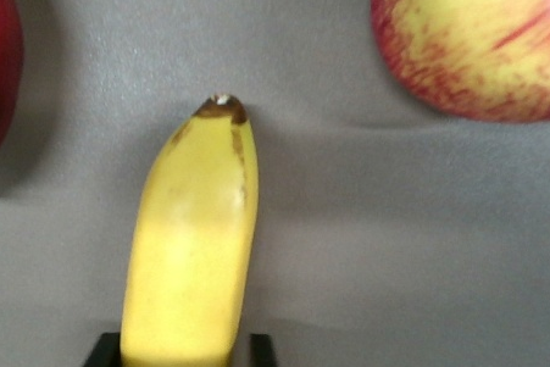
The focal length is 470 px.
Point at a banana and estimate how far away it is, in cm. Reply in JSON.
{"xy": [192, 242], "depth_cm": 13.6}
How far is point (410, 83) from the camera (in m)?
0.13
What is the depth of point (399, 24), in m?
0.12
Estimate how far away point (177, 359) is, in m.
0.14
